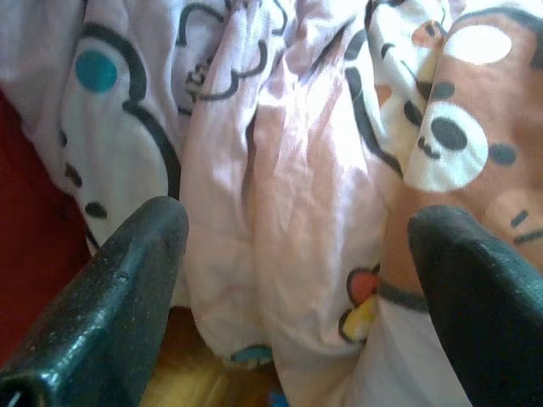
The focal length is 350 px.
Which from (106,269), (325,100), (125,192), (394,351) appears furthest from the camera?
(125,192)

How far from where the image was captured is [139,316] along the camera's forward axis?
2.66 inches

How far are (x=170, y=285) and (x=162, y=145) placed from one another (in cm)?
16.4

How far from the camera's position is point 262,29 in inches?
8.92

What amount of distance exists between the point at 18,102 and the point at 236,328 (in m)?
0.239

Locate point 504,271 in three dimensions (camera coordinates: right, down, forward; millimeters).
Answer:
(45, 13, 66)

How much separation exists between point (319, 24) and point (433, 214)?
0.207 metres

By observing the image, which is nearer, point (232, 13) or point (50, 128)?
point (232, 13)

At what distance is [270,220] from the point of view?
21.7 centimetres

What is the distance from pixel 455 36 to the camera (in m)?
0.238

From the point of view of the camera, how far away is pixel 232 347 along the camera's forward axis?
32.2cm

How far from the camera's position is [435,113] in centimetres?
20.4

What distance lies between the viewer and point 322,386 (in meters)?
0.261

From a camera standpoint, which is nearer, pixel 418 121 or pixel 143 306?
pixel 143 306

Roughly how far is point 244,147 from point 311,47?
0.300 feet

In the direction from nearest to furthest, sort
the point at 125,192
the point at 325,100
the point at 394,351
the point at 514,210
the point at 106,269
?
the point at 106,269 < the point at 514,210 < the point at 394,351 < the point at 325,100 < the point at 125,192

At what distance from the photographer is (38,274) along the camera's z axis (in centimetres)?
34.0

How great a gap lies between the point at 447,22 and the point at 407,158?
0.406 ft

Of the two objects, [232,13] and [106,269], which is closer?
[106,269]

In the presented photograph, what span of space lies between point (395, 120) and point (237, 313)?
191 mm

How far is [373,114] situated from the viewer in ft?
0.735

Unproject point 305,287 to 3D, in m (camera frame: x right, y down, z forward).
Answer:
(0.021, 0.054, 0.217)

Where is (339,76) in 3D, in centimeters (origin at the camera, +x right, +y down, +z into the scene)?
(4.6, -8.8, 23.6)
